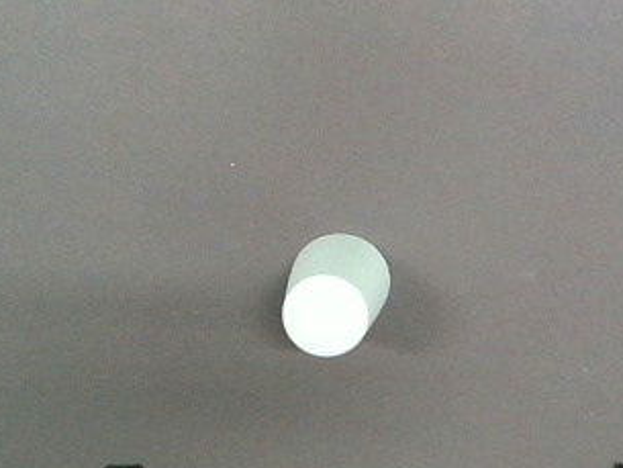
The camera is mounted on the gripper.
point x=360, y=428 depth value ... 0.629 m
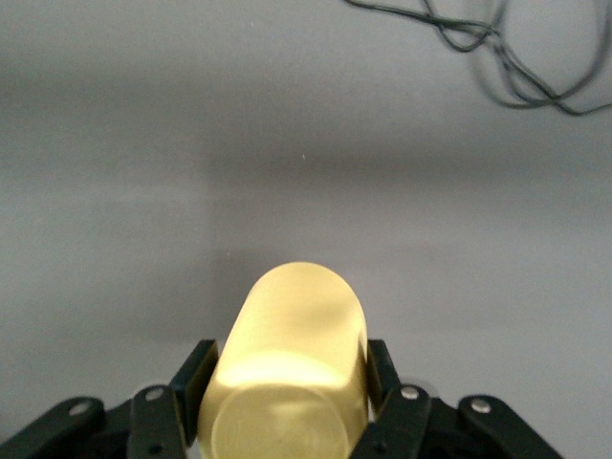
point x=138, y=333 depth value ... 0.356 m
